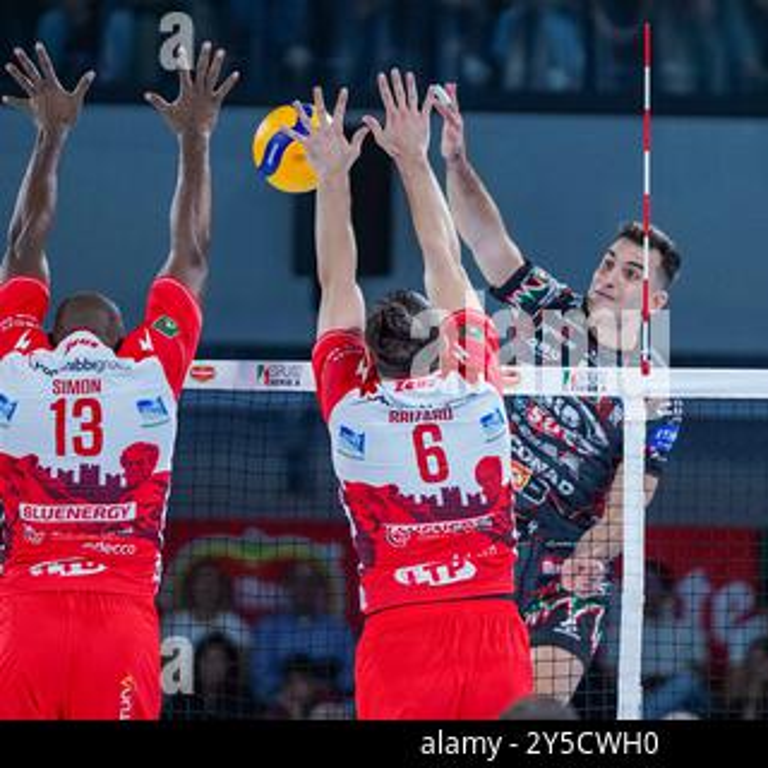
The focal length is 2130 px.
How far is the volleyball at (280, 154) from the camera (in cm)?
902.3
